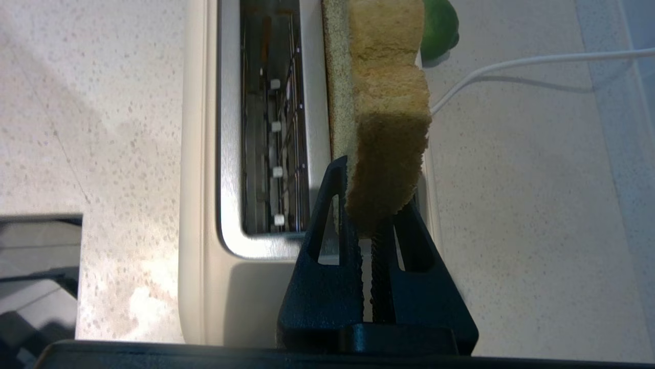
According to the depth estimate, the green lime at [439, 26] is 35.8 cm from the camera.
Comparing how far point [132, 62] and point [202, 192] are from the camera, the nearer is point [202, 192].
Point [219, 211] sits 12.7 cm from the camera.
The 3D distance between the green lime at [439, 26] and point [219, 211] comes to 33.8 cm.
